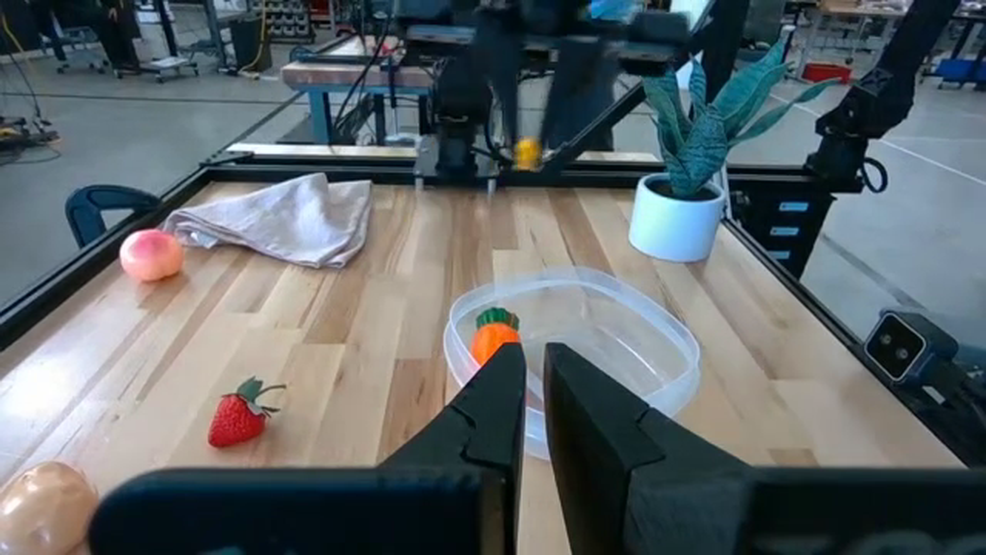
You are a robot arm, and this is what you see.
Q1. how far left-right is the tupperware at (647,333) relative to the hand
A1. Right 122 mm.

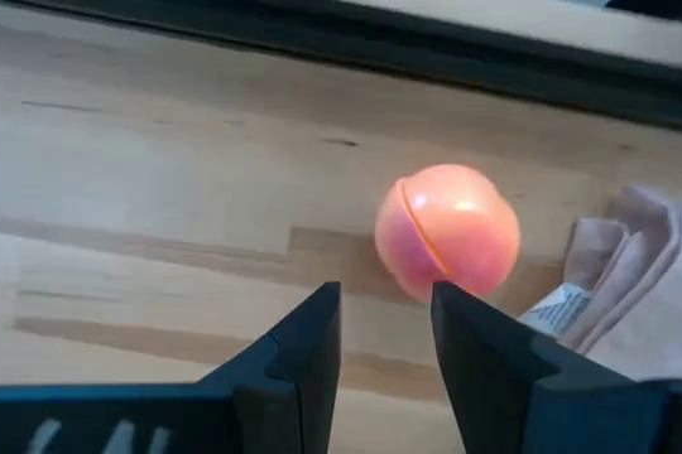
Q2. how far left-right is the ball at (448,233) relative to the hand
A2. Right 23 mm.

